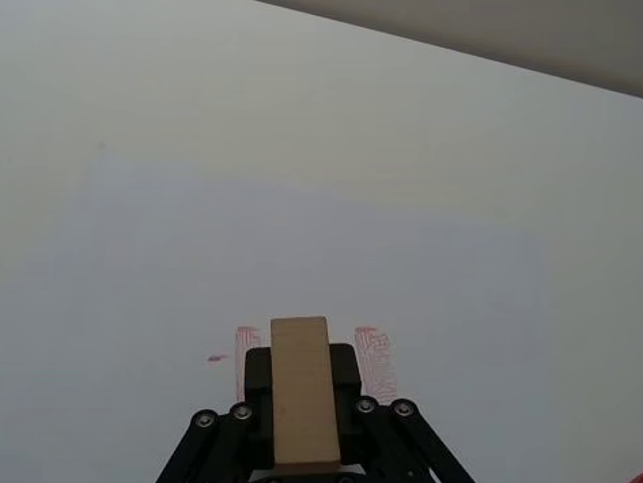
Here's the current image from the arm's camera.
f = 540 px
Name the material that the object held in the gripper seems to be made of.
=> It seems to be made of wood.
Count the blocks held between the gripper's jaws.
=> There is one block held between the jaws.
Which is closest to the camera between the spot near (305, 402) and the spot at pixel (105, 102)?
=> spot near (305, 402)
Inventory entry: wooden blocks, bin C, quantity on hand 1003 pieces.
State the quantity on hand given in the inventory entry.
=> The quantity on hand is 1003 pieces.
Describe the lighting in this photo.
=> The lighting is soft and rather dim, with no harsh glare.
